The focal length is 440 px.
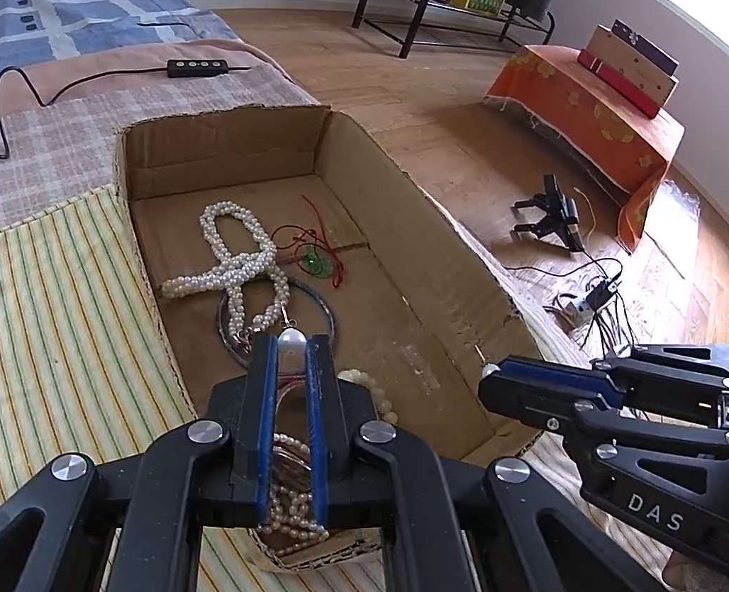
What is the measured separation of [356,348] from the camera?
25.7 centimetres

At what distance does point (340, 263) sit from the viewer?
0.286m

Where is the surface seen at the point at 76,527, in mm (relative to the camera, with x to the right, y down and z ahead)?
(-40, 37, 48)

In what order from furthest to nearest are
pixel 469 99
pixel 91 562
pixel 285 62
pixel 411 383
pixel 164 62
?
1. pixel 469 99
2. pixel 285 62
3. pixel 164 62
4. pixel 411 383
5. pixel 91 562

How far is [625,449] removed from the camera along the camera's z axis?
0.376ft

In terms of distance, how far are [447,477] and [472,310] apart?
18.9cm

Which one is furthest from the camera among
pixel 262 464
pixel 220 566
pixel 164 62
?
pixel 164 62

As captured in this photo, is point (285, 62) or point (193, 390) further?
point (285, 62)

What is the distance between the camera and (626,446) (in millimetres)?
121

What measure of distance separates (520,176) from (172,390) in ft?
4.041

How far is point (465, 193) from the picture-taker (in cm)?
104.4

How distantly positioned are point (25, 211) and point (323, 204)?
0.219 meters

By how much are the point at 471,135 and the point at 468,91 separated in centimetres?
39.3

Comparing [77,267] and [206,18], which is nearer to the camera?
[77,267]

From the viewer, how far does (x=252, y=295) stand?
251 millimetres

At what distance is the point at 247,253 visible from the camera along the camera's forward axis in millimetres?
267

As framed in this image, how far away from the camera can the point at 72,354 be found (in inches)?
7.53

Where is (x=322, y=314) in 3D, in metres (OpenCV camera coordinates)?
(-0.025, 0.011, 0.263)

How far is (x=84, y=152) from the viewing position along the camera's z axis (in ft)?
0.914

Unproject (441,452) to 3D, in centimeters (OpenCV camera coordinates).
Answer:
(4.5, 8.8, 23.2)

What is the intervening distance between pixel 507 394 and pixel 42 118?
1.330 feet

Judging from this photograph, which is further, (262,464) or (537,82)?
(537,82)
